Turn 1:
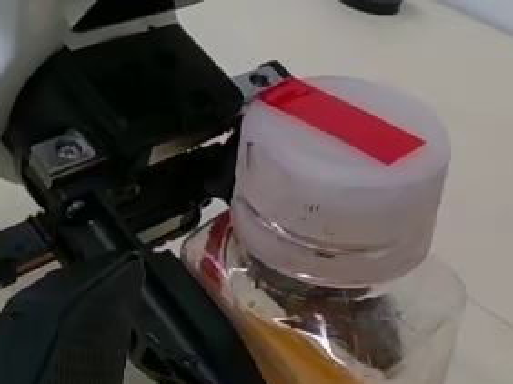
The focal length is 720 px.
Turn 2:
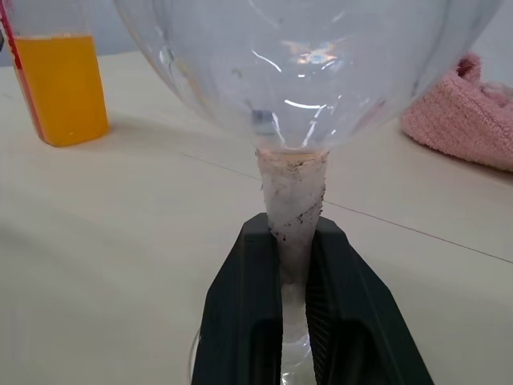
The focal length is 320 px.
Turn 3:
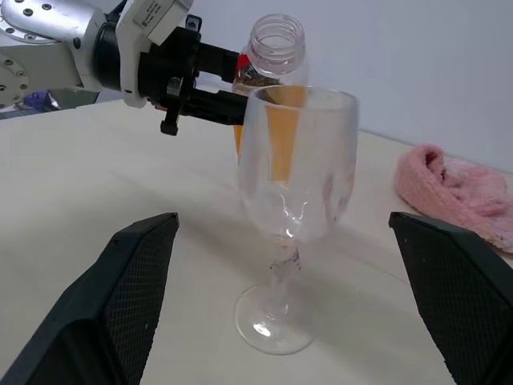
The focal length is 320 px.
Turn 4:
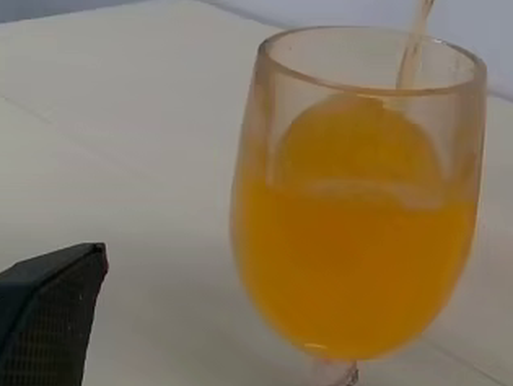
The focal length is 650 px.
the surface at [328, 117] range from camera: 16.0 centimetres
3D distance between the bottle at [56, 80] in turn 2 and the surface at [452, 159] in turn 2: 35.5 centimetres
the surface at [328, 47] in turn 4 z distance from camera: 18.2 centimetres
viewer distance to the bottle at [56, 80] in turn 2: 25.2 centimetres
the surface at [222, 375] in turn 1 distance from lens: 14.7 centimetres
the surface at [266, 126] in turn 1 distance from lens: 14.0 centimetres
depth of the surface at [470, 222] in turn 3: 34.3 centimetres
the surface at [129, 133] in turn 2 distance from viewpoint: 31.0 centimetres
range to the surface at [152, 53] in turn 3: 22.4 centimetres
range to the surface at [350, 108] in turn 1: 14.8 centimetres
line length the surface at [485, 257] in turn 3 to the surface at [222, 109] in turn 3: 19.5 centimetres
